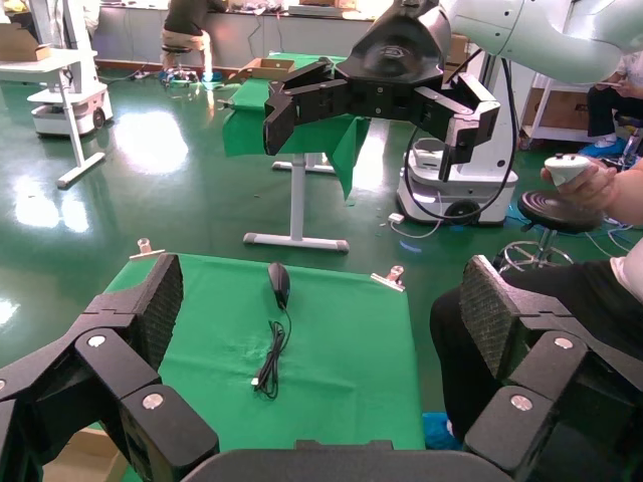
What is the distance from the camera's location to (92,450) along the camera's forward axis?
54.8 centimetres

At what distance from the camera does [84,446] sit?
54.7 centimetres

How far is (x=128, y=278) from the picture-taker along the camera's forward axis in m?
0.853

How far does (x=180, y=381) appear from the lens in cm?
65.0
